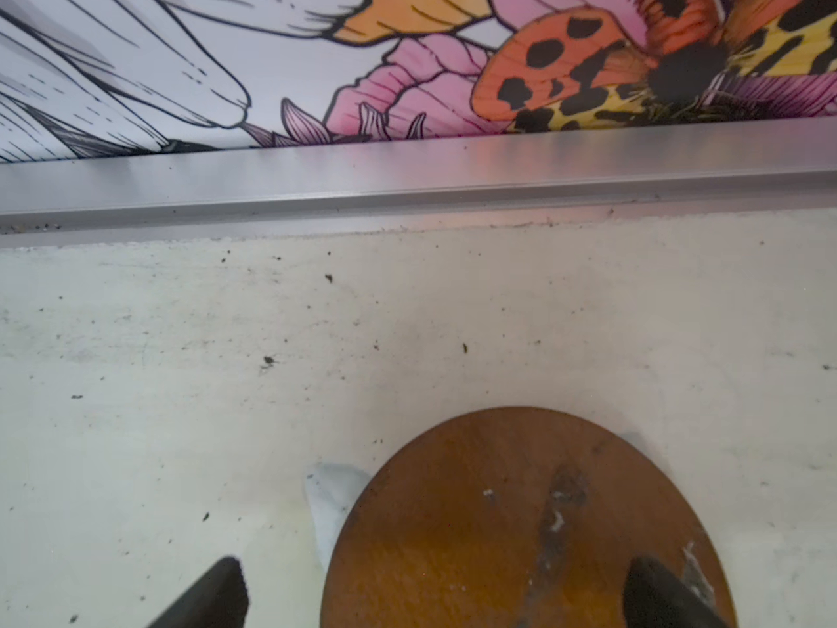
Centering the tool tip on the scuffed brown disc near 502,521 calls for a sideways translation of 0.02 meters to the right.
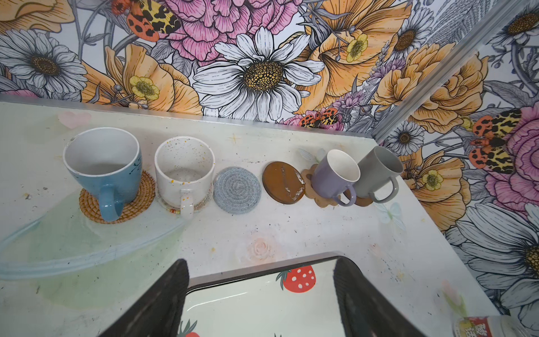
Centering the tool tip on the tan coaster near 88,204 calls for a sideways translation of 0.28 meters to the left.
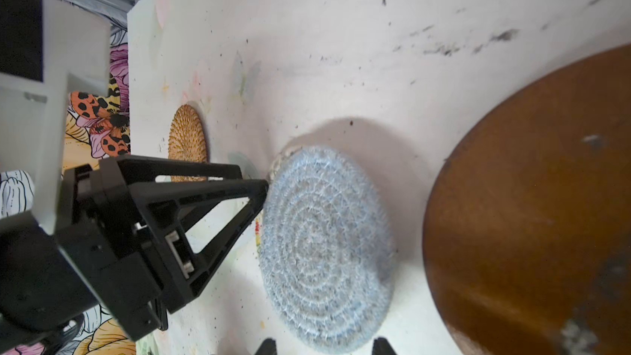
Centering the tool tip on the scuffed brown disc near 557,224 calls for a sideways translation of 0.07 meters to the right.
